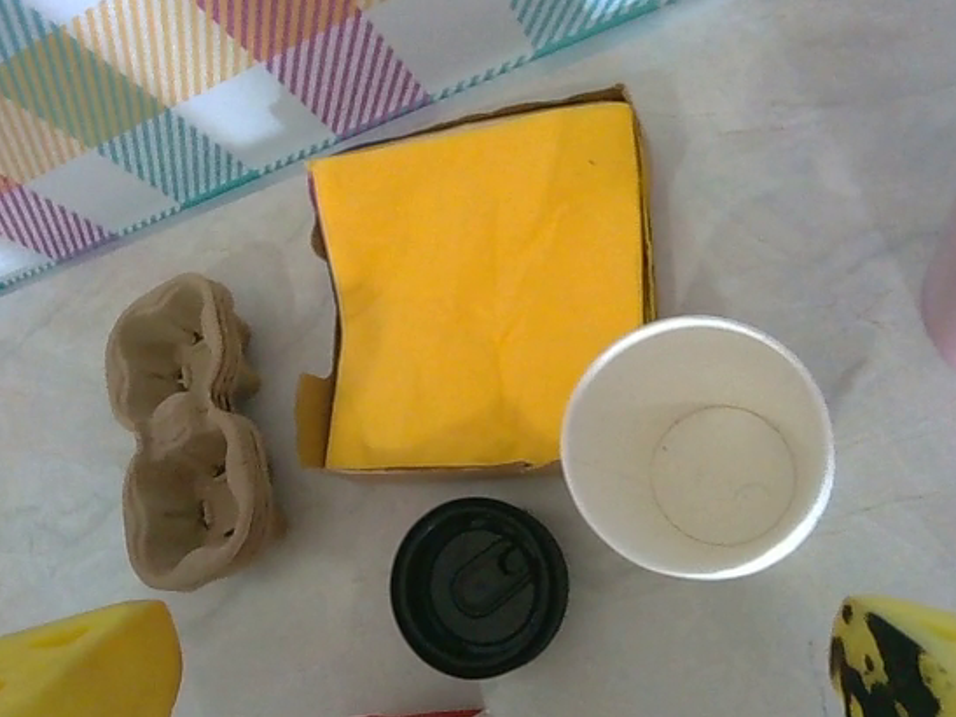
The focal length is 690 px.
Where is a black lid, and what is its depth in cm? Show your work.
Location: (478, 574)
Edges: (438, 669), (518, 509)
Size in the image = √((518 - 438)² + (669 - 509)²) = 179 px
Physical size ≈ 9.0 cm
Depth = focal length · physical size / size in the image = 690 · 9.0 / 179 = 34.7 cm
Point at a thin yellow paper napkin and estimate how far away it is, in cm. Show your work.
Location: (486, 242)
Edges: (474, 125), (492, 464)
Size in the image = √((492 - 474)² + (464 - 125)²) = 339 px
Physical size ≈ 19.9 cm
Depth = focal length · physical size / size in the image = 690 · 19.9 / 339 = 40.5 cm
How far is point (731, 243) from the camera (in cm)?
38.7
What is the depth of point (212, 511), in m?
0.47
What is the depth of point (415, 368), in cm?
41.2
